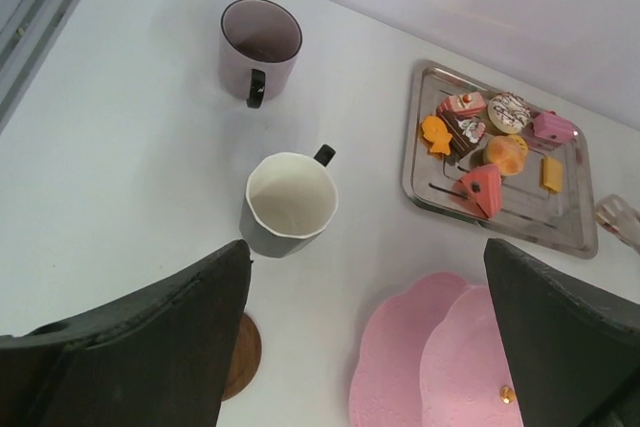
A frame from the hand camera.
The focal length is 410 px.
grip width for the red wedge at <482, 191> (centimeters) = 4.8
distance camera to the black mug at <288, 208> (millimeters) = 458
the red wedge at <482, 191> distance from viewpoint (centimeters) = 58.0
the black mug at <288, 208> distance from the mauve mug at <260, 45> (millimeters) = 220
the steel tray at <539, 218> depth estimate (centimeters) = 63.6
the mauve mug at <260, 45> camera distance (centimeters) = 52.1
